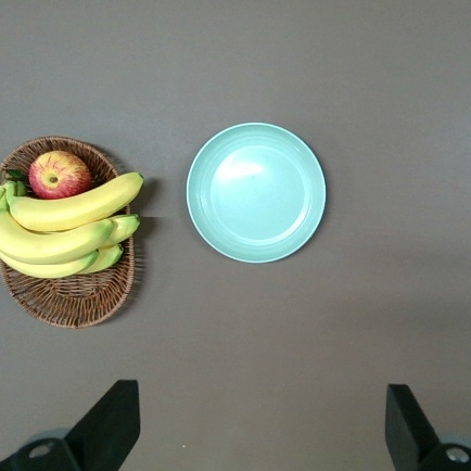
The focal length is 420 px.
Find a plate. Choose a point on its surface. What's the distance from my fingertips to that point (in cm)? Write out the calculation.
Where the fingertips would meet: at (263, 407), depth ≈ 16.4 cm
Plate: at (256, 181), depth ≈ 61.3 cm
Ahead = object depth - fingertip depth = 61.3 - 16.4 = 44.9 cm
Right of the fingertips ≈ -3.8 cm
Down from the fingertips ≈ -16.0 cm
Straight-line distance = √(ahead² + right² + down²) = √(44.9² + (-3.8)² + (-16.0)²) = 47.8 cm
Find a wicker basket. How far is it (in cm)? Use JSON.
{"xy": [75, 301], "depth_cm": 64.3}
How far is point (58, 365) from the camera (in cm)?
66.9
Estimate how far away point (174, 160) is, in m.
0.618
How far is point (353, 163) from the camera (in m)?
0.612
